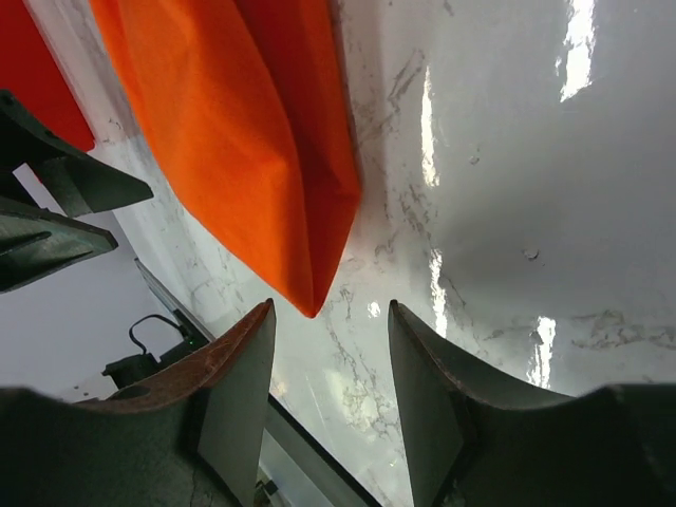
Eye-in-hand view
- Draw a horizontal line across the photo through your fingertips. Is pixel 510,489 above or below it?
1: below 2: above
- 1
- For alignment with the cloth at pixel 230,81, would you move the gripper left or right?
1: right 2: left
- 2
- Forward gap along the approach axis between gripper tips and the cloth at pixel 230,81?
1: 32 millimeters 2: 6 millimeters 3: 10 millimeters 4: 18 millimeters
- 1
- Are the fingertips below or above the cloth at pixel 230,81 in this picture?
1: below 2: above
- 1
